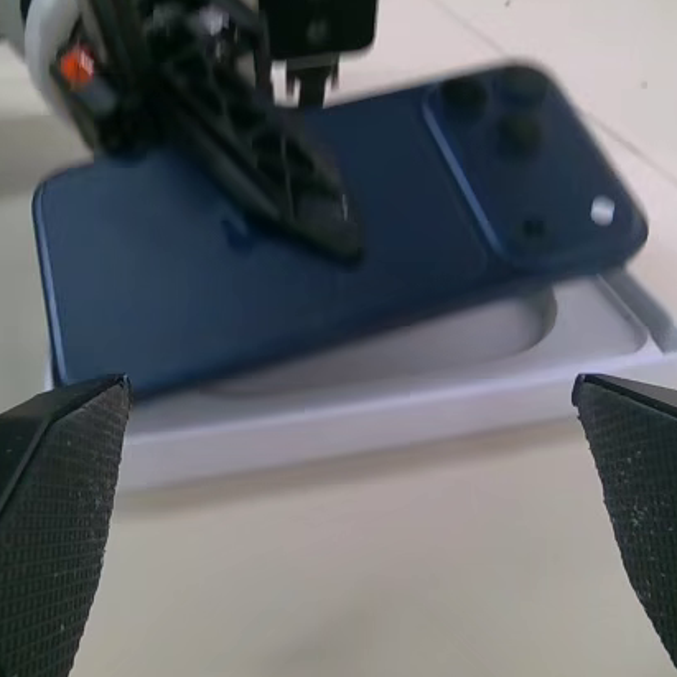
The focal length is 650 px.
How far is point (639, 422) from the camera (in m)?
0.084
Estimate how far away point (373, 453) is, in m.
0.172
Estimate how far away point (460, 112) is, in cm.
18.9
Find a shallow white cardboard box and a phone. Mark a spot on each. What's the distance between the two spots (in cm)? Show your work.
Shallow white cardboard box: at (490, 356), depth: about 19.6 cm
Phone: at (486, 195), depth: about 17.7 cm
Difference in the image plane: about 4.5 cm
Depth difference = 19.6 - 17.7 = 1.9 cm
Distance = sqrt(difference in the image plane^2 + depth difference^2) = sqrt(4.5^2 + 1.9^2) = 4.9 cm
